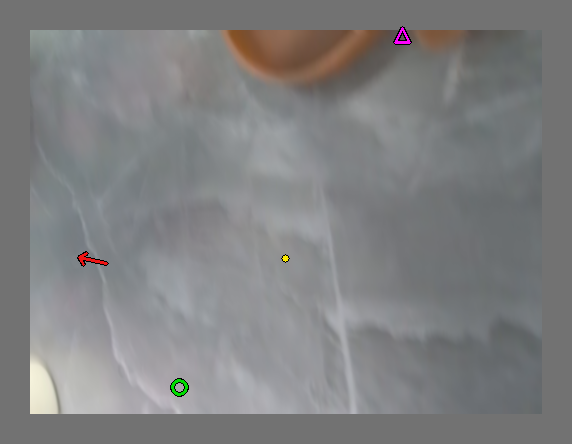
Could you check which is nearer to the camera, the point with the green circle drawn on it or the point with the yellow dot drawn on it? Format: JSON {"answer": "point with the yellow dot drawn on it"}
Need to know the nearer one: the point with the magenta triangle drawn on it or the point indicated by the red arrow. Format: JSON {"answer": "point with the magenta triangle drawn on it"}
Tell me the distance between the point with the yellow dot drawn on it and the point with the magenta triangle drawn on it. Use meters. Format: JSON {"answer_m": 0.055}
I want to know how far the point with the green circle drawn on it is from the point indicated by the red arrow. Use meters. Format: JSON {"answer_m": 0.075}
